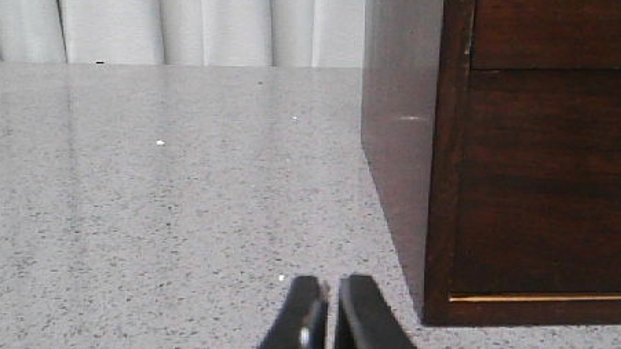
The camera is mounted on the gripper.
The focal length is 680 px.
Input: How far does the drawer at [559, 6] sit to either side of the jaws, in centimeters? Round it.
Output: Right by 9 centimeters.
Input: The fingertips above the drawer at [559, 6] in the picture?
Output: No.
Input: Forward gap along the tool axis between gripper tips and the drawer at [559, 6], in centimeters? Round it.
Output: 16 centimeters.
